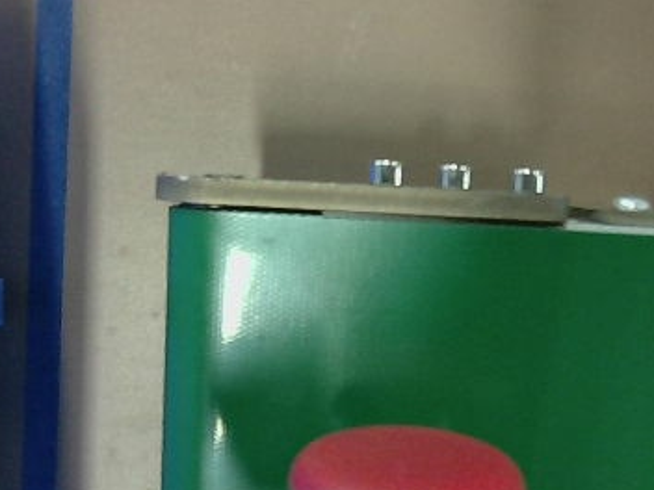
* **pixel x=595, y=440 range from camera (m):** 0.170
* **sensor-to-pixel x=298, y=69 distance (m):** 0.234
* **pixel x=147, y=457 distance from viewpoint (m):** 0.248
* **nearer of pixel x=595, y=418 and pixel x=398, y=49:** pixel x=595, y=418
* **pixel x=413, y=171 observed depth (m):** 0.236
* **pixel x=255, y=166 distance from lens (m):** 0.238
